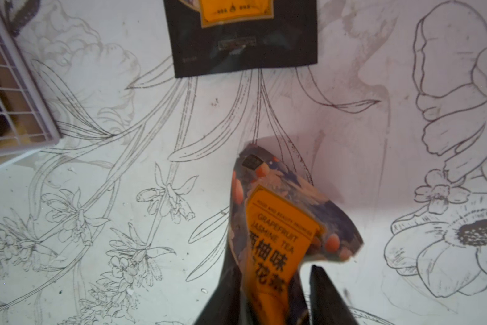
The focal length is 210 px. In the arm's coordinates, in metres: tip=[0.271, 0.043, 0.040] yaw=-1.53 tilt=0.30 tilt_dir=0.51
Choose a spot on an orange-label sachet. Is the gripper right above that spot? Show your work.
Orange-label sachet: at (231, 0)
Spot straight below the gripper: (275, 280)
Error right in the image: about -0.026 m
Error up in the image: about 0.119 m
Image right, in the arm's axes = (cos(yaw), sin(yaw)) = (cos(-1.53), sin(-1.53)) = (0.041, -0.999)
Image up, in the arm's axes = (-sin(yaw), cos(yaw)) = (0.999, 0.041)
Move = error right * image right + error up * image up = -0.026 * (0.041, -0.999) + 0.119 * (0.999, 0.041) = (0.118, 0.031) m
Goal = tip + move = (0.271, 0.043) + (0.118, 0.031) = (0.389, 0.074) m
Distance to move = sqrt(0.118^2 + 0.031^2) = 0.122 m
Lined up (within 0.02 m)? 0.122 >= 0.02, so no
